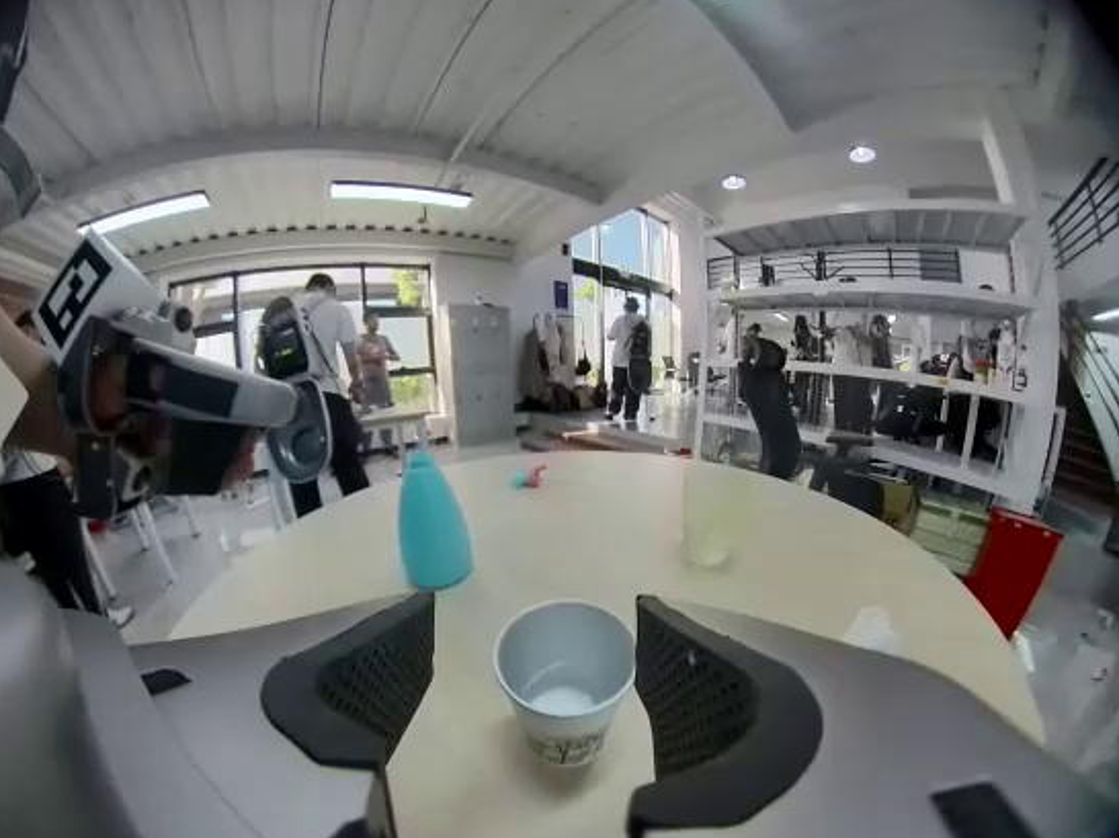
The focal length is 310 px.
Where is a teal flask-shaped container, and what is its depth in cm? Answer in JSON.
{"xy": [431, 535], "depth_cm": 30.2}
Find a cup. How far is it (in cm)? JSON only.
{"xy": [560, 648], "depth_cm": 19.0}
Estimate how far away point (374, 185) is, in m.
1.810
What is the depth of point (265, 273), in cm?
285.2
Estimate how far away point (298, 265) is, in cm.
304.7
